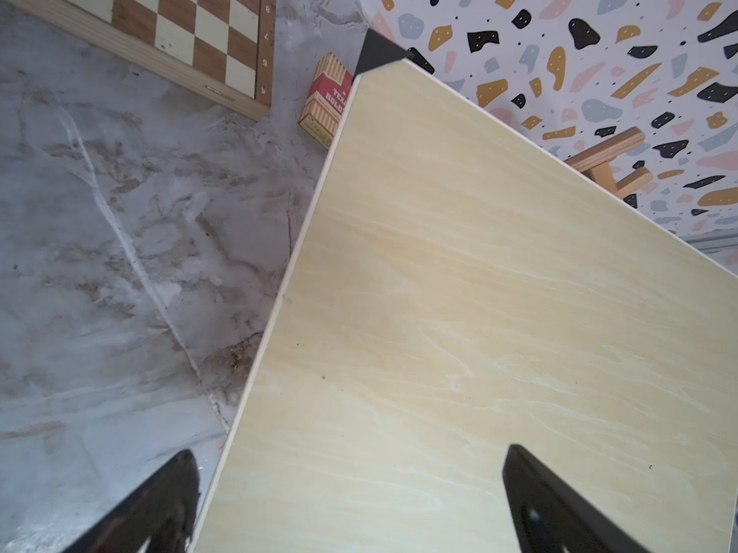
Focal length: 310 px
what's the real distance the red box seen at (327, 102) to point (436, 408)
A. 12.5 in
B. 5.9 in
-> A.
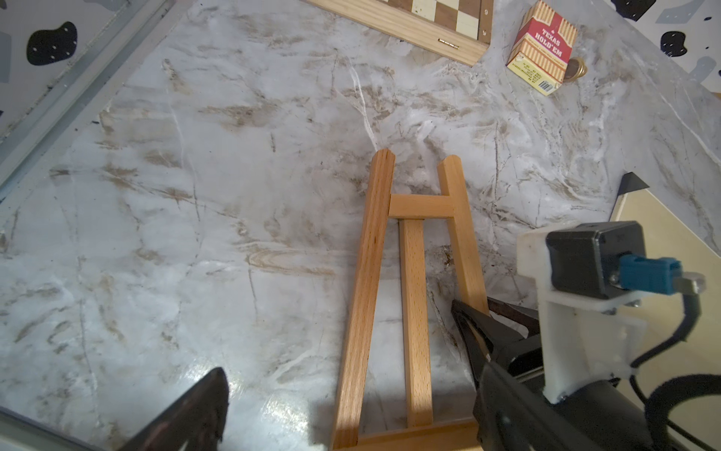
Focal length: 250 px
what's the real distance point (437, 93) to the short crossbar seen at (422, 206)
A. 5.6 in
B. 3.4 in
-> A.
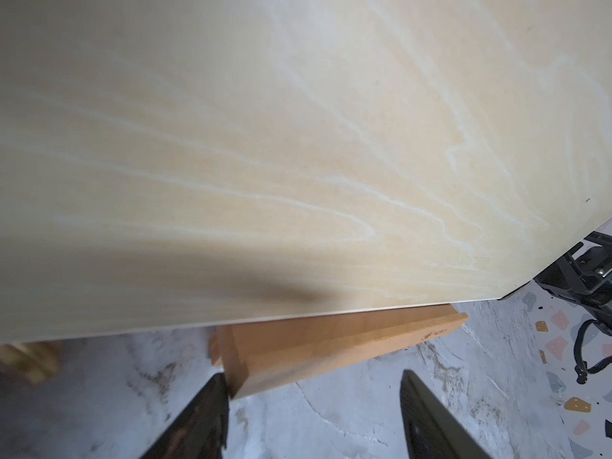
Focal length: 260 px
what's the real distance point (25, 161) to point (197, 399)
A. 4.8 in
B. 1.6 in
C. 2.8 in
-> C.
